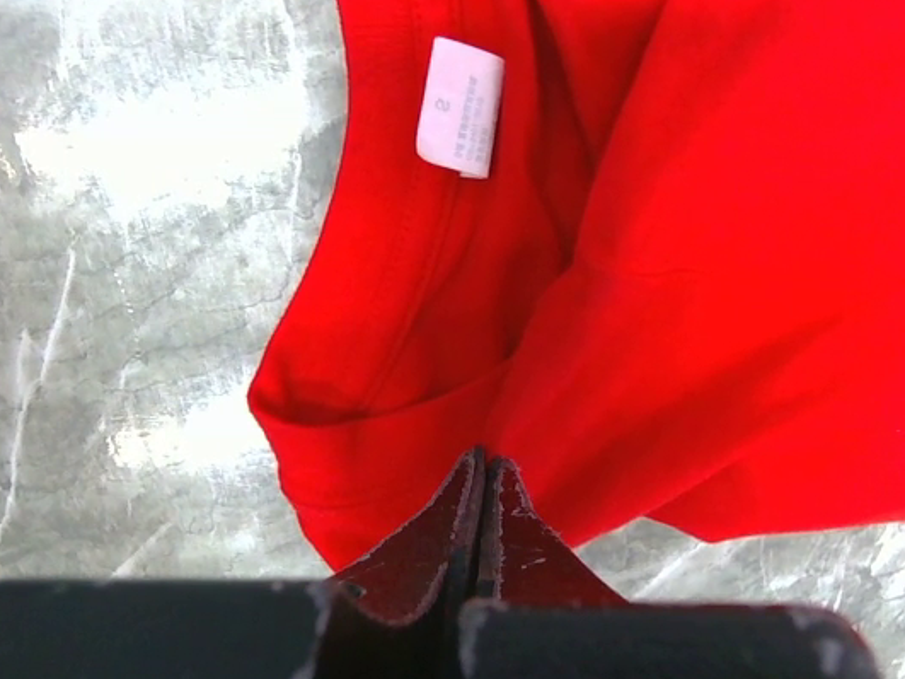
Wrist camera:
the white neck label breadth: 1.6 centimeters
less depth (the white neck label vs the red cloth): the white neck label
real length of the white neck label: 2.6 centimeters
range the red cloth @ (745, 292) to the white neck label @ (457, 127): 8.1 centimeters
